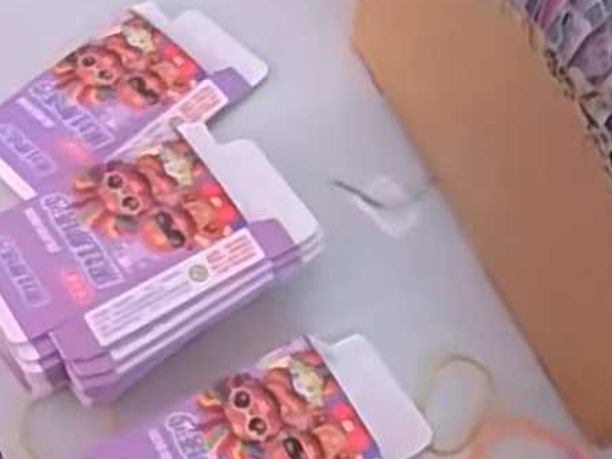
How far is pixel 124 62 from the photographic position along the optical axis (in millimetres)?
521

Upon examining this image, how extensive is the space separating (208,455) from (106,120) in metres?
0.191

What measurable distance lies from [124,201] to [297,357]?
109 mm

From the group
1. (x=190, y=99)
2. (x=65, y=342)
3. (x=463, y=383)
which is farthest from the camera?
(x=190, y=99)

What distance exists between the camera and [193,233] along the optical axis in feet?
1.452

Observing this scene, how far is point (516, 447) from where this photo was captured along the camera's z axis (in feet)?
1.480

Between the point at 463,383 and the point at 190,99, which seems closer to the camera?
the point at 463,383

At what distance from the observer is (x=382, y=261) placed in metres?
0.488

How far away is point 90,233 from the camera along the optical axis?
17.24 inches

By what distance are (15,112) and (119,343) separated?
16.4 cm

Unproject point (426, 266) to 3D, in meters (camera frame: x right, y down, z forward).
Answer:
(0.061, 0.019, 0.486)

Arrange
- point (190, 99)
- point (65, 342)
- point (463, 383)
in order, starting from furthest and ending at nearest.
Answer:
point (190, 99), point (463, 383), point (65, 342)

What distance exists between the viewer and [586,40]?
420 millimetres

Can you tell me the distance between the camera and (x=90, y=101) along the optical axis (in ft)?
1.682

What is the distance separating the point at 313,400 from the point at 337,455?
27 mm

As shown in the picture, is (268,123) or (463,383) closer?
(463,383)

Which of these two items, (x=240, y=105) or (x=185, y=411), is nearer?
(x=185, y=411)

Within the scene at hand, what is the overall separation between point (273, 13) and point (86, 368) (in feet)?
1.291

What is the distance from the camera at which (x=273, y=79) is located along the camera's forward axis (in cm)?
53.1

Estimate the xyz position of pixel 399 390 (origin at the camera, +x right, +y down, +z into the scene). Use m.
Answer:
(0.045, 0.078, 0.463)

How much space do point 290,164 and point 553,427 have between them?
7.49 inches

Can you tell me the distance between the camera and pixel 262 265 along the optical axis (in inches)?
17.47

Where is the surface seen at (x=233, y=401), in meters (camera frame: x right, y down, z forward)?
(-0.033, 0.078, 0.430)
